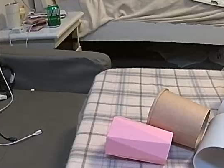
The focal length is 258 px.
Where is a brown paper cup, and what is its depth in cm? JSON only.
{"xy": [179, 117], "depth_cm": 40.6}
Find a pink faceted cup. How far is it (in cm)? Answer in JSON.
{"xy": [139, 140], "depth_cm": 38.0}
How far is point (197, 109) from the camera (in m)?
0.409
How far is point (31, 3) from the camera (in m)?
1.572
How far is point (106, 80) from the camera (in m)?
0.649
